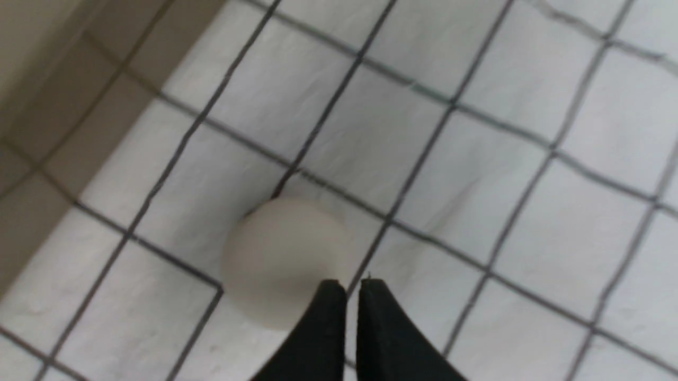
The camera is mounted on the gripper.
[INFO] the spot at (107, 316) / the ball at (283, 262) distance: 0.06 m.
[INFO] camera range to the ball at (283, 262): 0.16 m.
[INFO] depth reading for the spot at (408, 28): 0.18 m.
[INFO] nearest to cam (the spot at (371, 315)|the spot at (459, 203)): The spot at (371, 315).
[INFO] the spot at (492, 163) depth value: 0.17 m.
